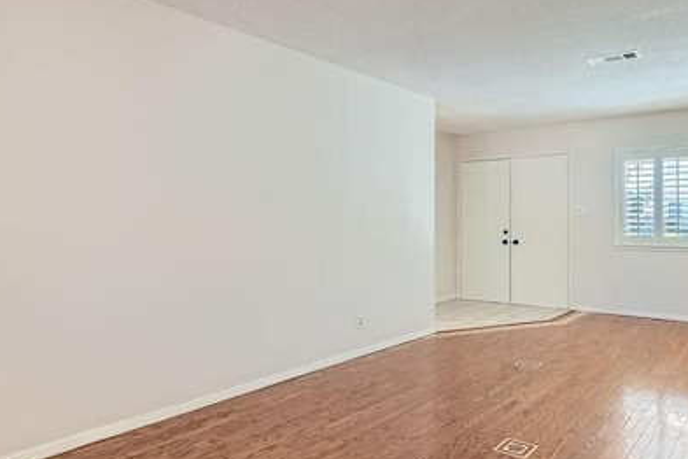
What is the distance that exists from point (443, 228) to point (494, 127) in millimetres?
1659

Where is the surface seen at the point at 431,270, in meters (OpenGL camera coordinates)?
(0.98, -0.45, -5.87)

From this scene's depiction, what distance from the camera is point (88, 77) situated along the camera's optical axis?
10.6ft

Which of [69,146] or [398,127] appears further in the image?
[398,127]

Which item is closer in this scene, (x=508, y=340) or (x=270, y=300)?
(x=270, y=300)

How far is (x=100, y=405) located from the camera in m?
3.31

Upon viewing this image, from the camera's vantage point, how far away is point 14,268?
9.86 feet

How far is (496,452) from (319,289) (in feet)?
7.12

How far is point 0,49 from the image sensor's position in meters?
2.94

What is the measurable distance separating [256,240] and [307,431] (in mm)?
1449

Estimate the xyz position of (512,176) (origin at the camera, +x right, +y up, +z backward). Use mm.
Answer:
(2410, 764, -7411)

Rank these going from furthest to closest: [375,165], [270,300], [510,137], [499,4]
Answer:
1. [510,137]
2. [375,165]
3. [270,300]
4. [499,4]

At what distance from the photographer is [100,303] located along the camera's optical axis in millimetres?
3295

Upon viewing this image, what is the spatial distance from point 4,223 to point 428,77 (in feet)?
11.2

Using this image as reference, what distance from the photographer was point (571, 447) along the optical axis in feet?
9.17

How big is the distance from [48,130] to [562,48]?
3.40 metres

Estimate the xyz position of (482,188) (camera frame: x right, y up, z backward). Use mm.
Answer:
(2064, 612, -7764)

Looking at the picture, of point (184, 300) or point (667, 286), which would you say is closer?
point (184, 300)

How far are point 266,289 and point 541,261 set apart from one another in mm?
4434

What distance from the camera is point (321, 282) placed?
4.61m

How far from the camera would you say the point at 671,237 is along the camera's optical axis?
5946 mm

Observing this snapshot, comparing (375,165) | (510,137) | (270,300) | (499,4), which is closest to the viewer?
(499,4)

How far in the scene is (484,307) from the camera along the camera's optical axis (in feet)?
23.9
